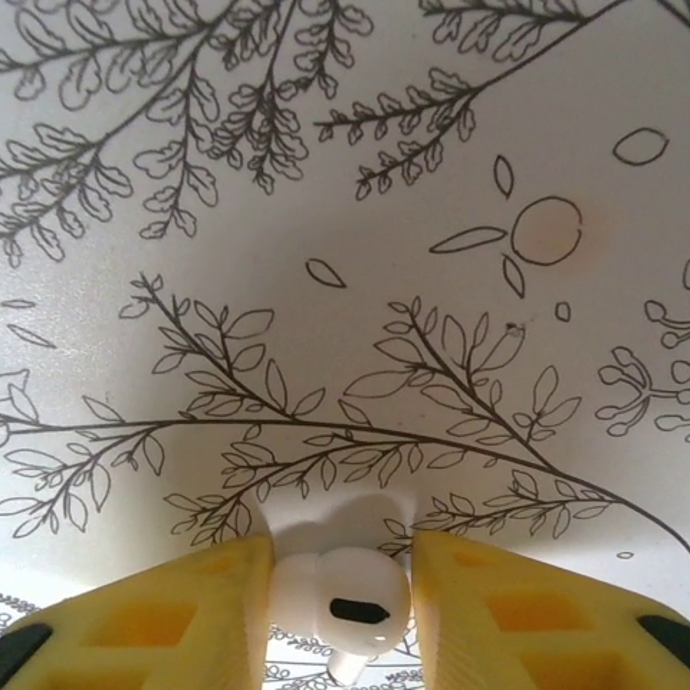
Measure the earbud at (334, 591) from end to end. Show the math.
Actual size ≈ 2.1 cm
Edges: (296, 555), (393, 647)
Size in pixels = √((393 - 296)² + (647 - 555)²) = 134 px
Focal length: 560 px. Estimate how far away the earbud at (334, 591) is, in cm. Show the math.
Distance from the camera = focal length × actual size / size in pixels = 560 × 2.1 / 134 = 8.8 cm
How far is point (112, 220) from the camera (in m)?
0.064
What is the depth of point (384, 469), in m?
0.085
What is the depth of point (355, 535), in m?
0.091
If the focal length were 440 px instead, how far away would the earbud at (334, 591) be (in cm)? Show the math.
Distance from the camera = focal length × actual size / size in pixels = 440 × 2.1 / 134 = 6.9 cm
